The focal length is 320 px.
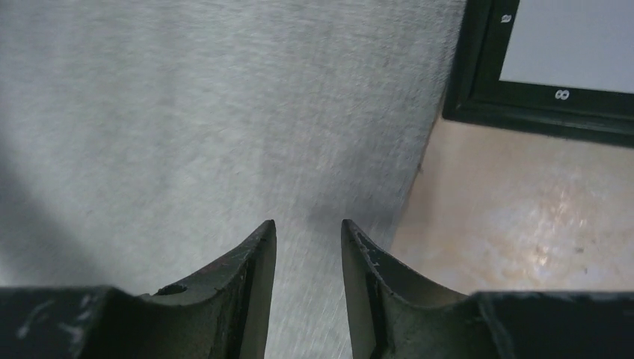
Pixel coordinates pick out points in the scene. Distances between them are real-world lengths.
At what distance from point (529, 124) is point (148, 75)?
7.70 inches

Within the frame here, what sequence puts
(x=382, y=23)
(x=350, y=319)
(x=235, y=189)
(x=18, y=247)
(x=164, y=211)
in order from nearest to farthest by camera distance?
(x=350, y=319)
(x=382, y=23)
(x=235, y=189)
(x=164, y=211)
(x=18, y=247)

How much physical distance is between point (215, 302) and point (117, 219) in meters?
0.205

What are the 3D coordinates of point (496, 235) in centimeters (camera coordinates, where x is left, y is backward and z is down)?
(-7.3, -13.2, 2.2)

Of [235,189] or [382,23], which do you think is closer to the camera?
[382,23]

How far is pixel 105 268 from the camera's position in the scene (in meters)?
0.242

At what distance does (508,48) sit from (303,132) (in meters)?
0.090

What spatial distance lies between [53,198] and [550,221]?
32.6 centimetres

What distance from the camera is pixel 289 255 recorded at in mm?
174

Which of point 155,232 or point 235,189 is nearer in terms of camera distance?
point 235,189

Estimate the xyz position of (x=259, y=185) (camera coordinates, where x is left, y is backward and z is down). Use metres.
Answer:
(0.031, -0.173, 0.002)

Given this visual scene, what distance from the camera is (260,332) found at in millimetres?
102

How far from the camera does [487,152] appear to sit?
0.128 meters

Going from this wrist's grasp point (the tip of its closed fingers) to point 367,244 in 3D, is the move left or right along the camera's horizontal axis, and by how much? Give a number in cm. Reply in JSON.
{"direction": "right", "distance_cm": 2.1}

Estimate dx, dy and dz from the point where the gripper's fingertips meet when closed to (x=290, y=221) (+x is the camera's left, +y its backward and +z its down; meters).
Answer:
(0.010, -0.021, 0.001)

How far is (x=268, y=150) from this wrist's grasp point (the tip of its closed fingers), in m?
0.046

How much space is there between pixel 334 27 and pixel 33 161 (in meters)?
0.265

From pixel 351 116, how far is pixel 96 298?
12.8cm

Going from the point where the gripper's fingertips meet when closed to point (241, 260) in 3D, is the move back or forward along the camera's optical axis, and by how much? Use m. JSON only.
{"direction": "back", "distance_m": 0.054}

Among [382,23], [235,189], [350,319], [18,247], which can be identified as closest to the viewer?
[350,319]

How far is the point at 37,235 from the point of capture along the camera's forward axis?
0.272 m

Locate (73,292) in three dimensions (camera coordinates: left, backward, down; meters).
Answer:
(0.025, -0.033, 0.012)

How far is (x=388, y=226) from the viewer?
0.149 m

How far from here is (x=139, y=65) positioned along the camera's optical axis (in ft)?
0.631

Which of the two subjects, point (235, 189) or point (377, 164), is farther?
point (235, 189)

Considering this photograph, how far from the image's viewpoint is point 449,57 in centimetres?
12.7

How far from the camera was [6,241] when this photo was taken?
295 mm
